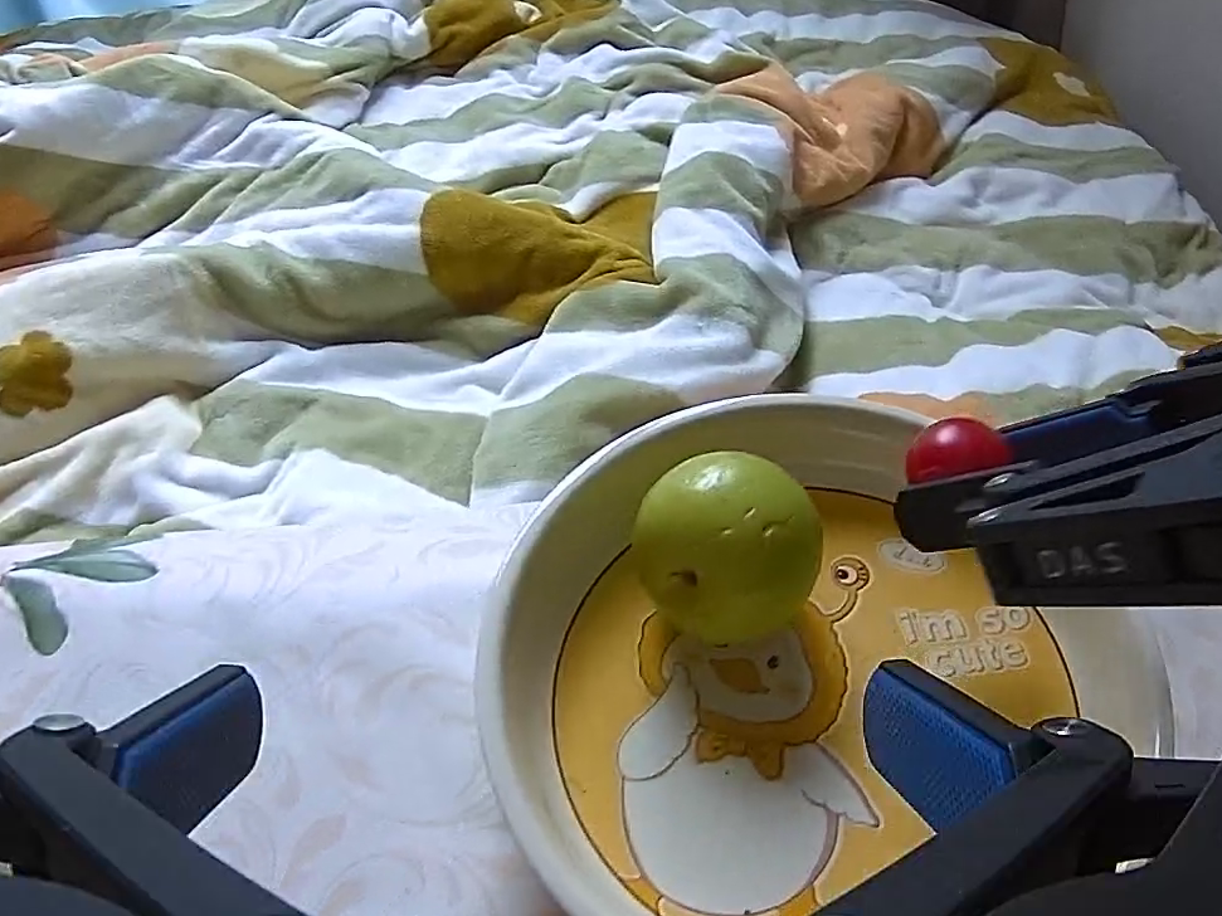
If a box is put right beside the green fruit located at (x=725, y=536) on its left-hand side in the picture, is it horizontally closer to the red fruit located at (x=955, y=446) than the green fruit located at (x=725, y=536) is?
no
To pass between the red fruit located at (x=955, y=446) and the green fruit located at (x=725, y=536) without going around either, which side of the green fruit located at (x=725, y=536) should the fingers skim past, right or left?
right
